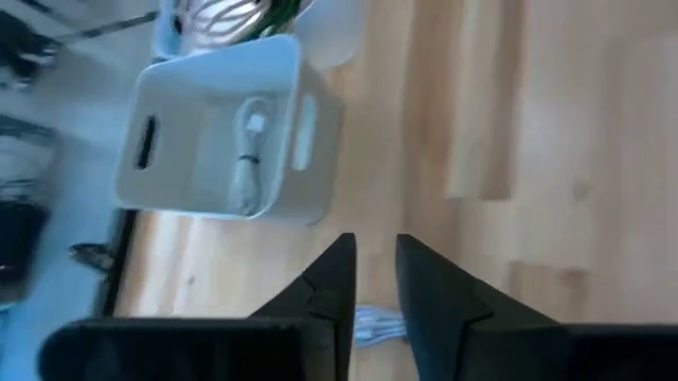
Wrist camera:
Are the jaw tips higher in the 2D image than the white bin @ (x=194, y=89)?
no
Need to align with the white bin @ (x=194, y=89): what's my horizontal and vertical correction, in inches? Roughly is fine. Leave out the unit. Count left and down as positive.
6, -1
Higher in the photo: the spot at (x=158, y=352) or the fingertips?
the fingertips
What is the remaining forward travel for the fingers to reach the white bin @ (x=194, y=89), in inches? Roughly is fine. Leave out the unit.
11
